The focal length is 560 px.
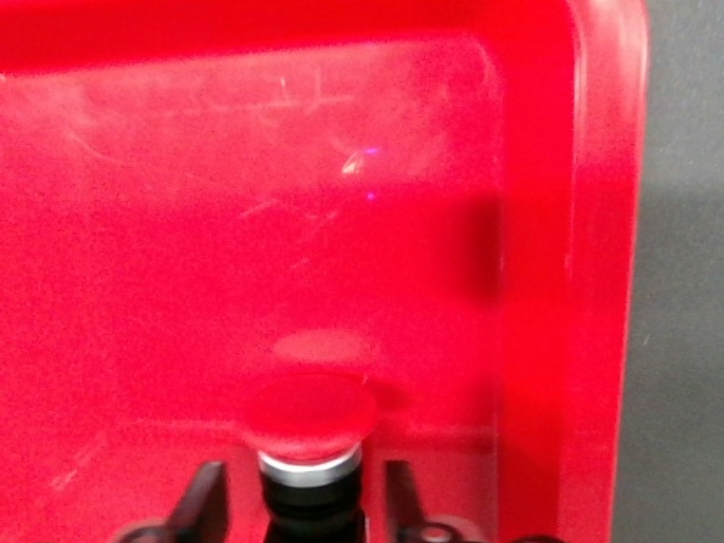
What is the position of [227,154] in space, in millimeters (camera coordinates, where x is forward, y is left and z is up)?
(150, 36, 31)

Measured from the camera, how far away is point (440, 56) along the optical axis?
14.3cm

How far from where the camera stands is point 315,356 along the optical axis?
165 millimetres

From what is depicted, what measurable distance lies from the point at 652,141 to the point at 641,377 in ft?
0.221

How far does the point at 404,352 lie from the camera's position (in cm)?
16.4

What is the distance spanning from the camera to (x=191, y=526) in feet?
0.398

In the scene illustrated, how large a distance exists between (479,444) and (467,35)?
0.379 feet

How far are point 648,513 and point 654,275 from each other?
0.264 feet

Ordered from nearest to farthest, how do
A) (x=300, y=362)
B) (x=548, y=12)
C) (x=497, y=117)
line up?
(x=548, y=12), (x=497, y=117), (x=300, y=362)

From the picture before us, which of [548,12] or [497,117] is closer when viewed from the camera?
[548,12]

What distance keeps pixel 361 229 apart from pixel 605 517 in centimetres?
10.1

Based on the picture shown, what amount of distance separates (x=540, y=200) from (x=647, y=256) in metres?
0.044

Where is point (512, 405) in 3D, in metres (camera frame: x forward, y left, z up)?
(0.159, -0.043, -0.039)

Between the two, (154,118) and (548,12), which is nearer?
(548,12)

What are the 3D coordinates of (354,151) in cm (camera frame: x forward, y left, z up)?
(14.9, 0.2, 3.2)

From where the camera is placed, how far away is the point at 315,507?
0.138 metres

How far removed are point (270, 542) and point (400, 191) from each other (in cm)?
9.9

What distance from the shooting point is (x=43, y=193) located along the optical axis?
0.155 m

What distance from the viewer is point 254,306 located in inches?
6.38

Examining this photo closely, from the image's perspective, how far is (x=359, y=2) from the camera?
133 millimetres

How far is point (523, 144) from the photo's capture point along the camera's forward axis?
0.453 feet

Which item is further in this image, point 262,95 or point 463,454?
point 463,454

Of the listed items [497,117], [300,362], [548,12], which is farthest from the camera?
[300,362]
